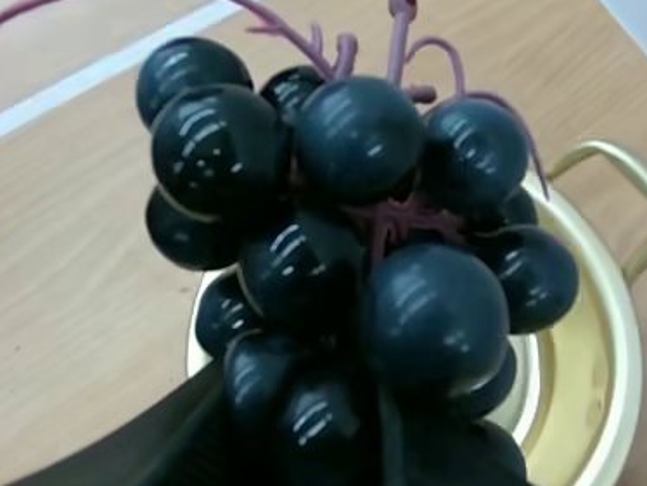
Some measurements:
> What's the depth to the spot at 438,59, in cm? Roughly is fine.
I'd say 35 cm.
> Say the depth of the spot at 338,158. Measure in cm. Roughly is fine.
Looks like 10 cm.
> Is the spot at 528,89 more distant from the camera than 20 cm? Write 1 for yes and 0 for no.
1
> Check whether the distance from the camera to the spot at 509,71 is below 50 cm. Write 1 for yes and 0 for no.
1
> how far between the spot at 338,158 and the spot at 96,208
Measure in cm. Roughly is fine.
26 cm or so.
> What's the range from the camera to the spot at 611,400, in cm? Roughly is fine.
It's about 23 cm away.
